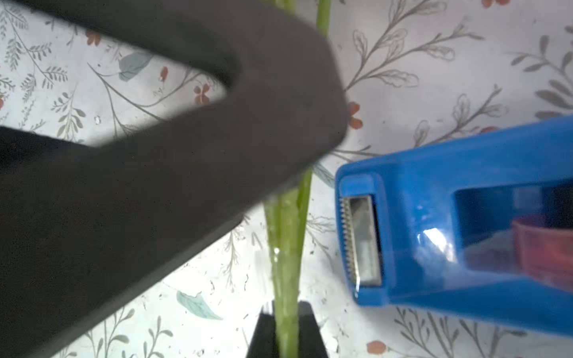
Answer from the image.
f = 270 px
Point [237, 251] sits 14cm from the camera.
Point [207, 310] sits 15cm from the camera.
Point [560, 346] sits 10cm from the camera.
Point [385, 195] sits 9cm from the camera.
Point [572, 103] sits 10cm from the camera.
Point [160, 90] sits 17cm from the camera.
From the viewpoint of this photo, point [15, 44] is 22cm away.
